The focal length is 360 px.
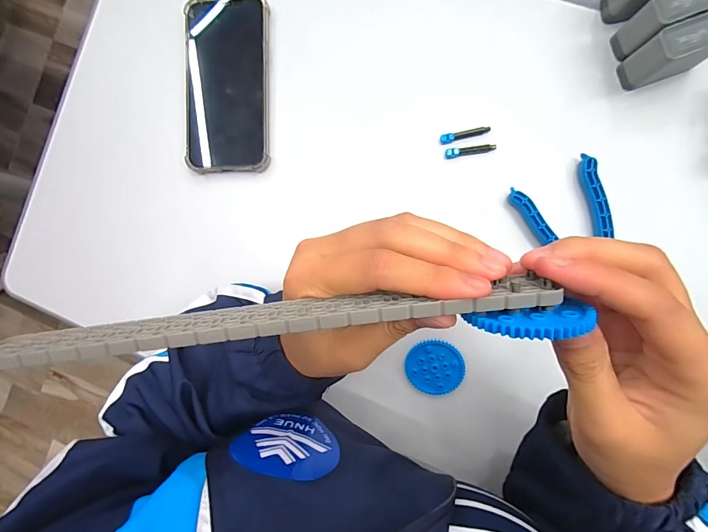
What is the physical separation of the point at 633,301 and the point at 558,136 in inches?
9.25

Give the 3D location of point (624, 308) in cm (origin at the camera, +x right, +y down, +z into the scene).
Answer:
(10.5, 1.7, 14.7)

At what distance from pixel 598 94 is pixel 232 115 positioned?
32.6cm

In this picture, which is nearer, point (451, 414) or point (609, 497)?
point (609, 497)

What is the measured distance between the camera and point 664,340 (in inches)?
5.76

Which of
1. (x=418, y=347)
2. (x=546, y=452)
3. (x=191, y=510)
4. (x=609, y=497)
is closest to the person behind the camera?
(x=191, y=510)

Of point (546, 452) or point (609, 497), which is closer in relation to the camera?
point (609, 497)

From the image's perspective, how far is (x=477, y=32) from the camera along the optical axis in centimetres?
34.2

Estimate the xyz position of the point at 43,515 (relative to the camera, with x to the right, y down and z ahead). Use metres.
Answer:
(-0.162, 0.129, 0.183)

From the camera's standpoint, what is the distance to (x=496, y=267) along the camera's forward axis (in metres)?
0.156

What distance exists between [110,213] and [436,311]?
18.96 inches

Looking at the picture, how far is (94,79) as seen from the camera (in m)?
0.365

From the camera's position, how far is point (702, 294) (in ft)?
1.075

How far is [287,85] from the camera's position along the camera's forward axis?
1.123 ft

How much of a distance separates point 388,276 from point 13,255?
1.419ft

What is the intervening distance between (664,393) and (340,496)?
0.162m

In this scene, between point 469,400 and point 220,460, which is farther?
point 469,400

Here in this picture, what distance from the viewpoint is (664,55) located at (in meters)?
0.274

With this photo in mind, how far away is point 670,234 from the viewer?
32.8cm

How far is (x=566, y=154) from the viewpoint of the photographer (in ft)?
1.069

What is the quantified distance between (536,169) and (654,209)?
107mm

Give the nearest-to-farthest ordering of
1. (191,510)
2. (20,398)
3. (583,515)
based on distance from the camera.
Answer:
(191,510) → (583,515) → (20,398)

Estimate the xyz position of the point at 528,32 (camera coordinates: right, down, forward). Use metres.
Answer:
(0.156, -0.210, 0.332)
